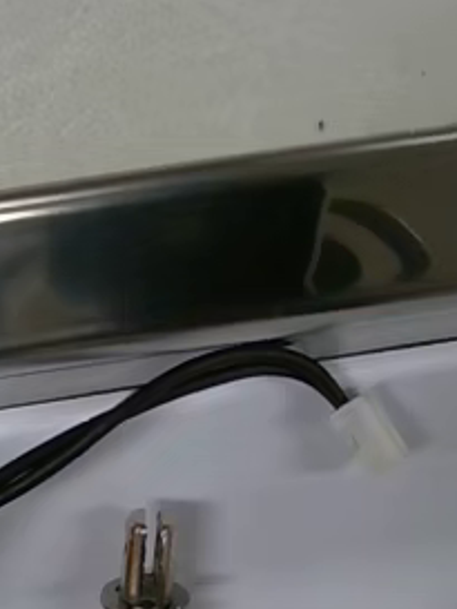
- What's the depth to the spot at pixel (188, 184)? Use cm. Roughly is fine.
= 7
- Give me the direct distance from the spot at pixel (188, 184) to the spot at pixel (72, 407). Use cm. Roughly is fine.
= 4
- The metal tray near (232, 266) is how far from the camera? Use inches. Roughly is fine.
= 3
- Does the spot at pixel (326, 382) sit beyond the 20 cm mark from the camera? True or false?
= False.
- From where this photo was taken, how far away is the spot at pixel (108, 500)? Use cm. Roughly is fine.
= 10
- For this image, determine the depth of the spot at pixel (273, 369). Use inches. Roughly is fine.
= 4
